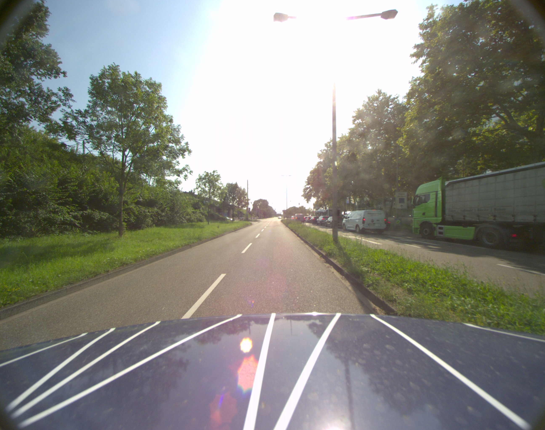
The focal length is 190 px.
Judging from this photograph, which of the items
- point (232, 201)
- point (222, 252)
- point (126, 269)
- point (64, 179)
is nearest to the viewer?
point (126, 269)

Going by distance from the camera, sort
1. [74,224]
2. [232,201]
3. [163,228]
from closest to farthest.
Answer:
1. [74,224]
2. [163,228]
3. [232,201]

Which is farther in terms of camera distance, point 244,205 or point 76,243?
point 244,205

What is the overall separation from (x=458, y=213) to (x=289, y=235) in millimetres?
10305

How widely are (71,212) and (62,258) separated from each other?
5.92 metres

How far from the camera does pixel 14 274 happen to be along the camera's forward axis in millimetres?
4825

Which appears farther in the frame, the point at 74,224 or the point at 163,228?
the point at 163,228

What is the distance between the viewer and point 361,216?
1536cm

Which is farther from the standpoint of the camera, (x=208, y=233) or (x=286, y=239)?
(x=208, y=233)

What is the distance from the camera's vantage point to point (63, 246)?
8888 millimetres

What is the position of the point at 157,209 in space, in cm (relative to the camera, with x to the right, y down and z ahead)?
(-1076, -55, 1802)

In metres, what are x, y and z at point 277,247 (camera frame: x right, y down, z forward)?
(0.28, 1.69, 9.87)

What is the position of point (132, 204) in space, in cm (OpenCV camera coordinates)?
(-1092, -79, 1502)

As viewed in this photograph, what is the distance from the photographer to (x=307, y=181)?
183 feet

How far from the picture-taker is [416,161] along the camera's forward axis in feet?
47.6

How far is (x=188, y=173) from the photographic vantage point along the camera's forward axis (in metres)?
12.3

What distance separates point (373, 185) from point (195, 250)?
77.4ft

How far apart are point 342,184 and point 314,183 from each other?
20202 millimetres

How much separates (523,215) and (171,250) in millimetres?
14522

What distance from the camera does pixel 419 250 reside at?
8.87 meters

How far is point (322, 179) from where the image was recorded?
40.6m

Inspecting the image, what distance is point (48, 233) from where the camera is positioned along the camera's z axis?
9570mm

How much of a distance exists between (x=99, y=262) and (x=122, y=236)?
584 centimetres
